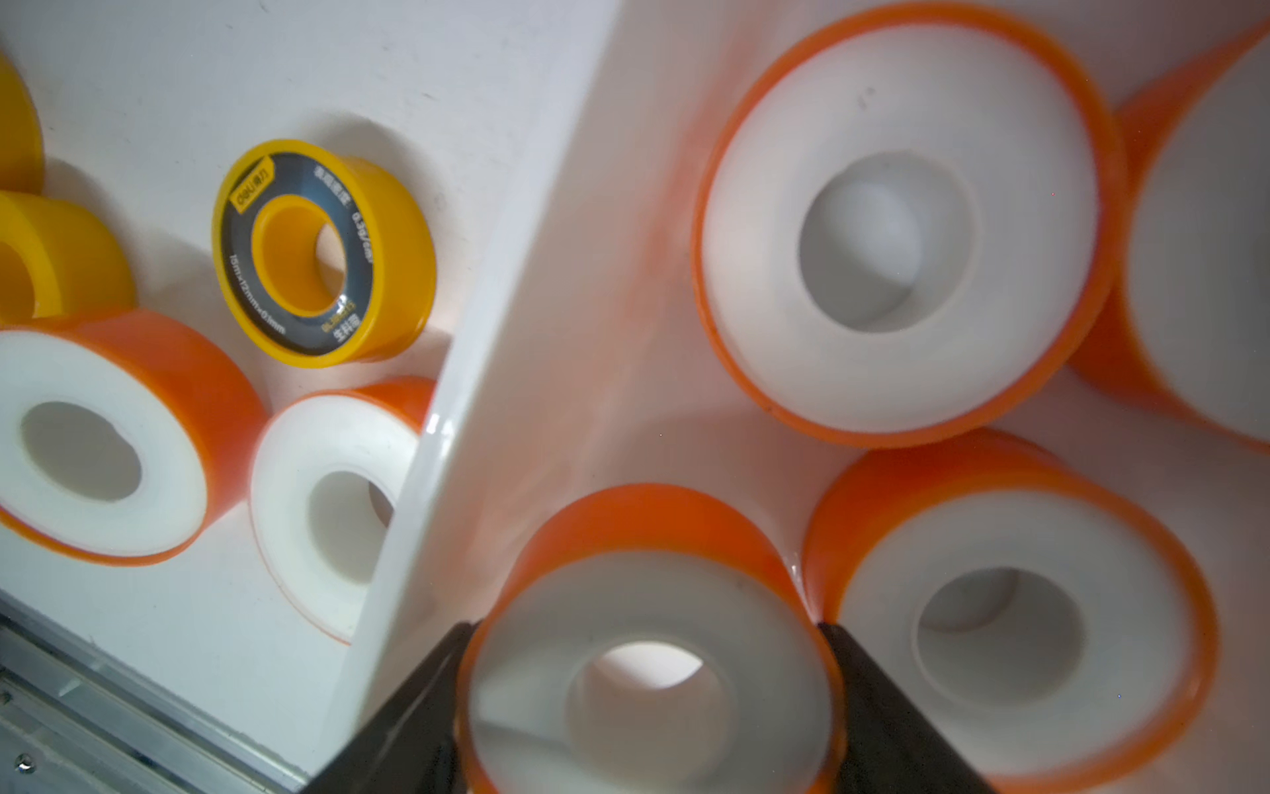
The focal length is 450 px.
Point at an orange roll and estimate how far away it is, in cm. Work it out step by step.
Location: (134, 415)
Opposite edges: (133, 309), (133, 564)
Size in pixels = 564 - 309 = 255 px
Real size: about 7.3 cm
Distance from the camera = focal length * real size / size in pixels = 450 * 7.3 / 255 = 12.9 cm
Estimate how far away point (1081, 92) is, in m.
0.072
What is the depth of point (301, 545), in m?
0.125
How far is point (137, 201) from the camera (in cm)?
14.6
